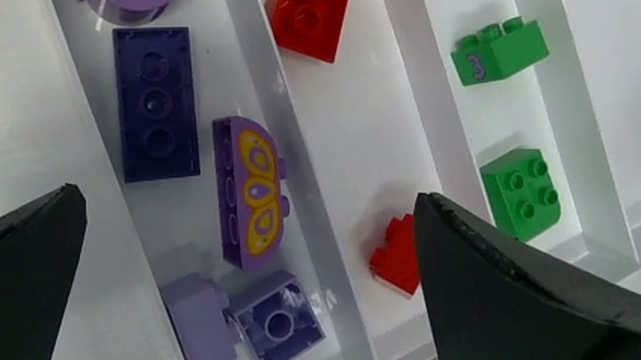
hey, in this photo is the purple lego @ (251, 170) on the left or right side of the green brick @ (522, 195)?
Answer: left
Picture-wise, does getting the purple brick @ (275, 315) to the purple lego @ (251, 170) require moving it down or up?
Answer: up
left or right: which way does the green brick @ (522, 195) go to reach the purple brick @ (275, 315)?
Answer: left
